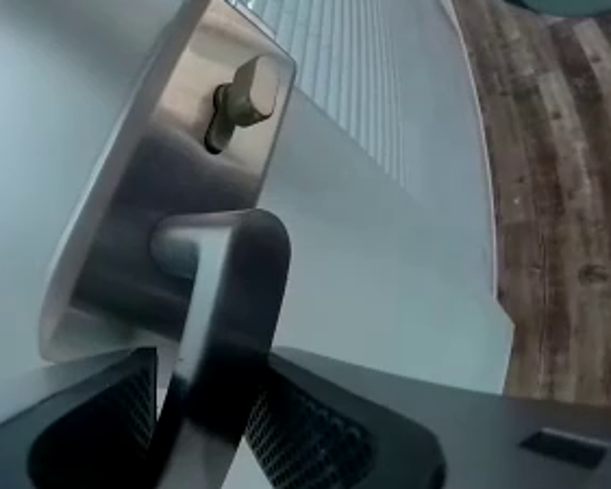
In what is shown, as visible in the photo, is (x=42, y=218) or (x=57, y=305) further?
(x=42, y=218)

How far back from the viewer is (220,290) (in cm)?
8.5

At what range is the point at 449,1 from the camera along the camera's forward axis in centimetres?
128.4

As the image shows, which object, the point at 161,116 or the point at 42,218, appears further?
the point at 42,218

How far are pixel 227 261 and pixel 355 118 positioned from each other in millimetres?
368

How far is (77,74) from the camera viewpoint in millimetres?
153

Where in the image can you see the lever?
[212,350]

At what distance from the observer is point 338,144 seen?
0.367 meters

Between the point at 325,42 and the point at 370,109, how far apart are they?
11.3cm

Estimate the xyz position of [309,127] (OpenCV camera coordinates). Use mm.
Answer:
(8, -118, 328)

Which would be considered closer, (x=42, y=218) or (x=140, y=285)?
(x=140, y=285)

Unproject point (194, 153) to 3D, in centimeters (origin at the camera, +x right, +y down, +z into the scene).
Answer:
(-4.2, -3.5, 11.8)

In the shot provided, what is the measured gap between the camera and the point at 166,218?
111mm

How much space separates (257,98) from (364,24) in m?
0.494

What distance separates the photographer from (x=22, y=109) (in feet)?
0.421

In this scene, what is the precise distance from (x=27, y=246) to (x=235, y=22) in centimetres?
15.8

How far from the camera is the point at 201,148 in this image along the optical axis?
11.9 cm

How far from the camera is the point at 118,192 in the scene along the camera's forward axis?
0.334 feet
